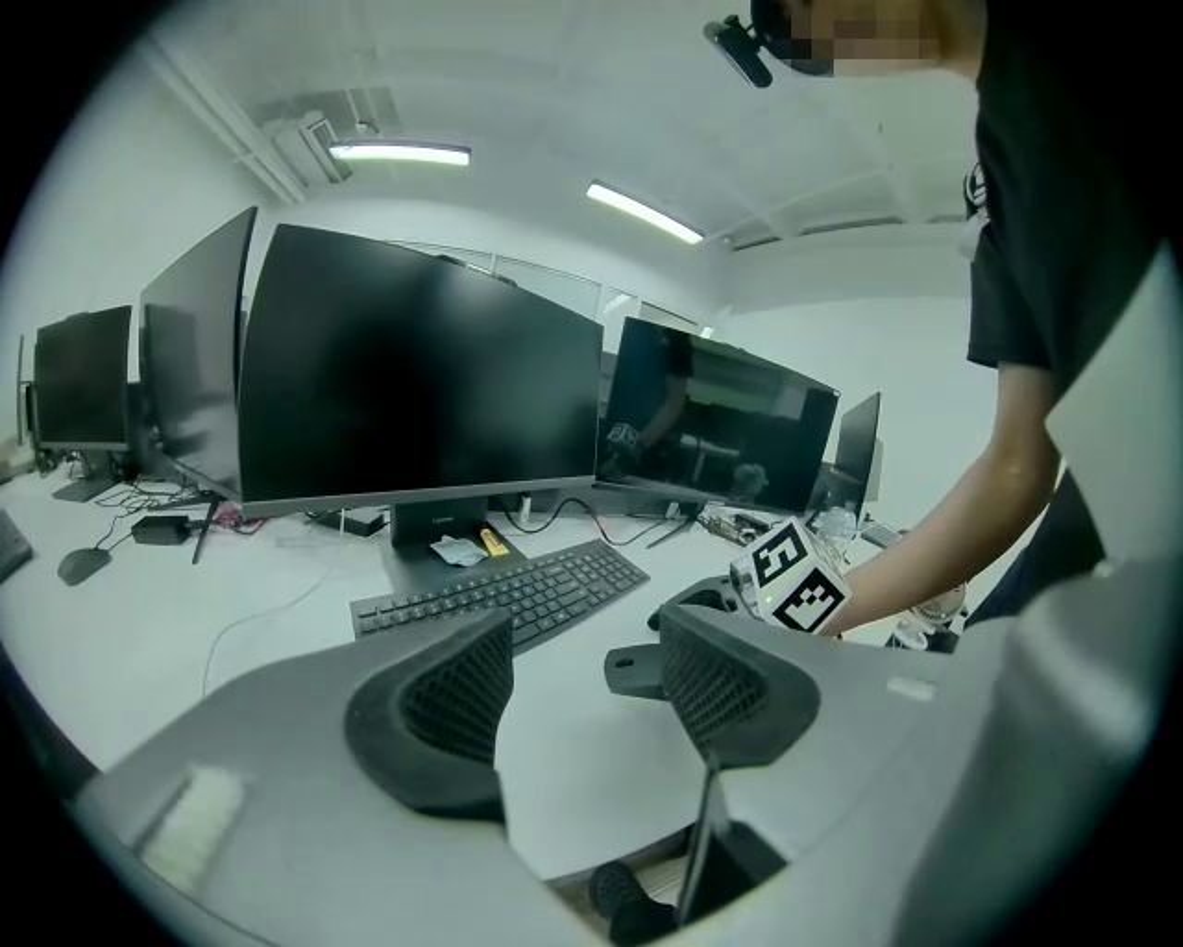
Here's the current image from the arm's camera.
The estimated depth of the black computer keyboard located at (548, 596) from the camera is 36.1 centimetres.
